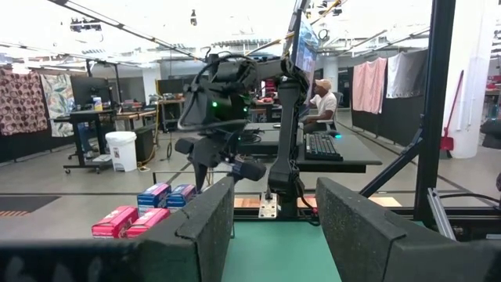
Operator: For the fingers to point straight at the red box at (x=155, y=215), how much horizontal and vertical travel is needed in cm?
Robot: Translate 18.0 cm left and 21.0 cm down.
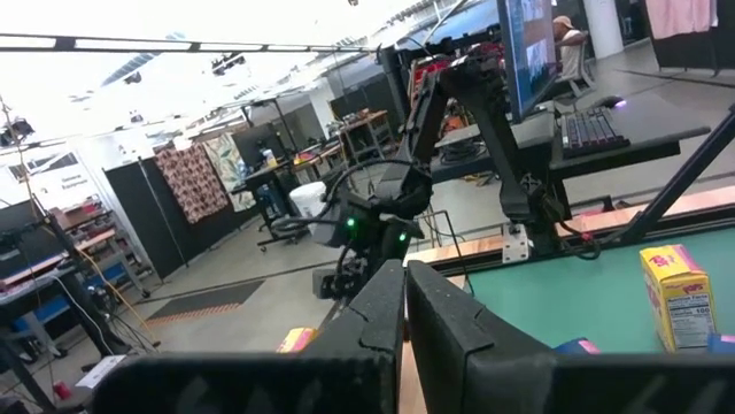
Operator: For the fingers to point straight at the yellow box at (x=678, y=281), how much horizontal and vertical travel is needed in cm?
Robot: Translate 30.8 cm right and 14.4 cm down.
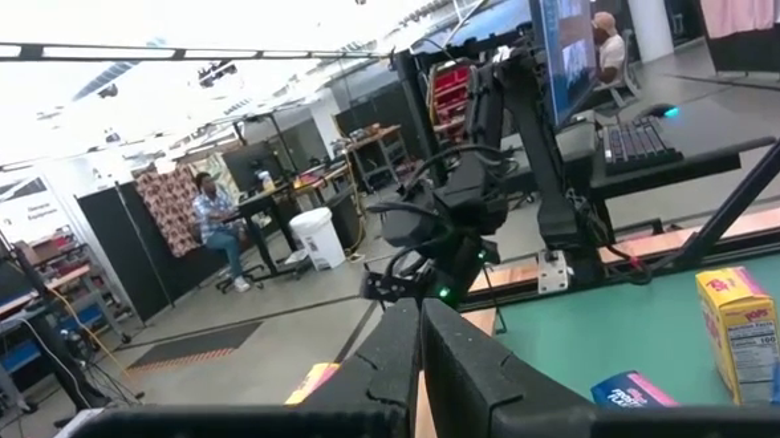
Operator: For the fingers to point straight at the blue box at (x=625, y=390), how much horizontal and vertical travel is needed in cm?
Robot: Translate 18.7 cm right and 17.6 cm down.
